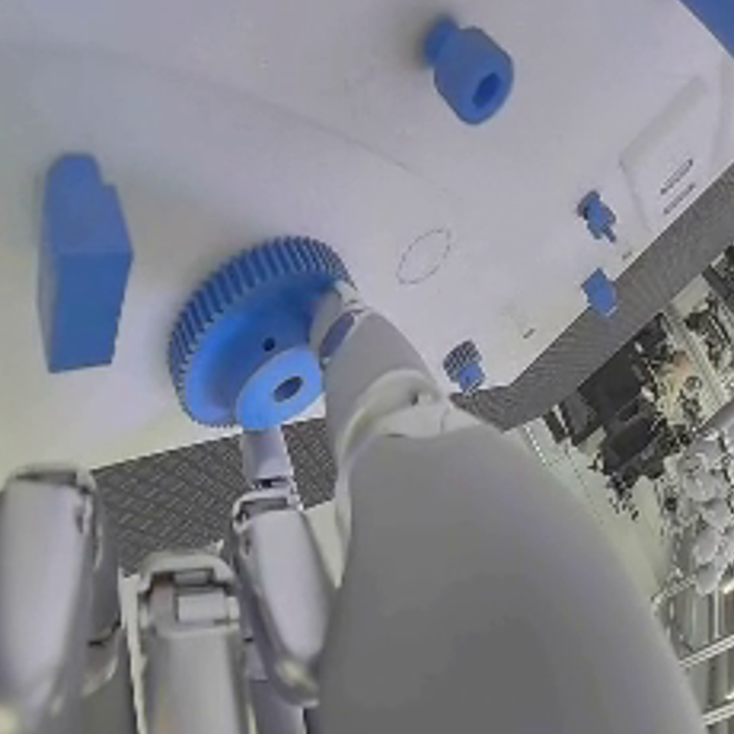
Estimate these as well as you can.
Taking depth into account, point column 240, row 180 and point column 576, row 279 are 257 mm apart.
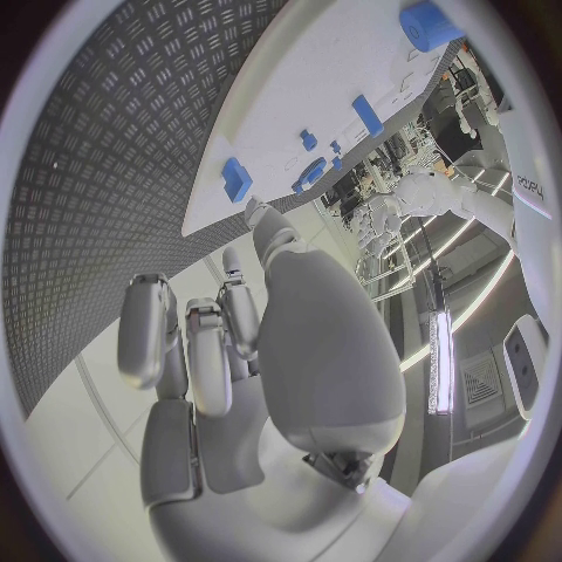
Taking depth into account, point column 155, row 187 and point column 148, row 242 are 63 mm apart.
